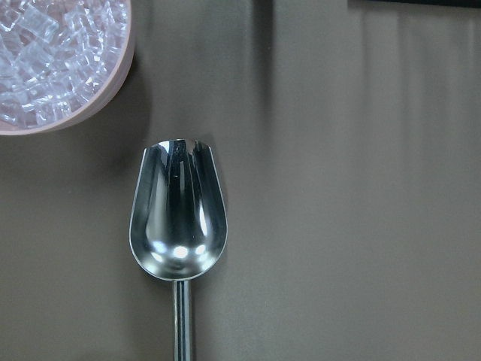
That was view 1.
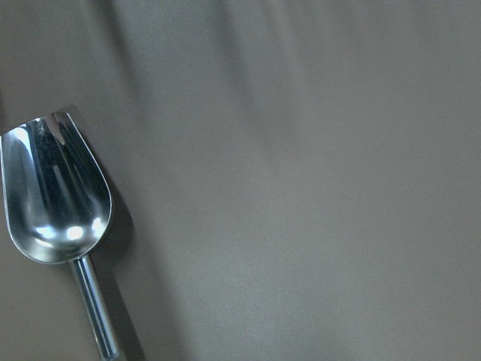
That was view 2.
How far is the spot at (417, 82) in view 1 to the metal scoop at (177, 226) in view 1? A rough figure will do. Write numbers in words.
three hundred thirteen millimetres
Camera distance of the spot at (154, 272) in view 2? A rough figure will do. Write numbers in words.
three hundred sixty-eight millimetres
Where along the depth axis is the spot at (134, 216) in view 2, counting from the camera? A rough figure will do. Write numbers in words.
three hundred sixty-five millimetres
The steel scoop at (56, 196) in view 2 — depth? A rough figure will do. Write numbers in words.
three hundred thirty-five millimetres
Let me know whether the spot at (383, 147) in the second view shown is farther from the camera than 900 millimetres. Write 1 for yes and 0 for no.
0
